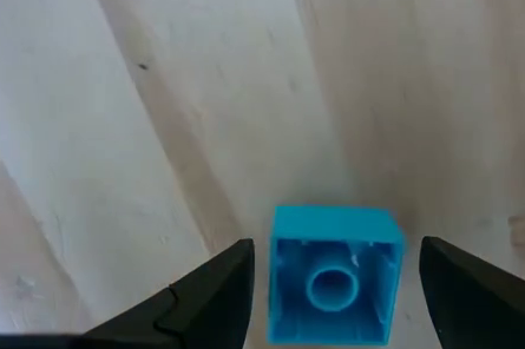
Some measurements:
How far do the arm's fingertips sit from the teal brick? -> ~1.3 centimetres
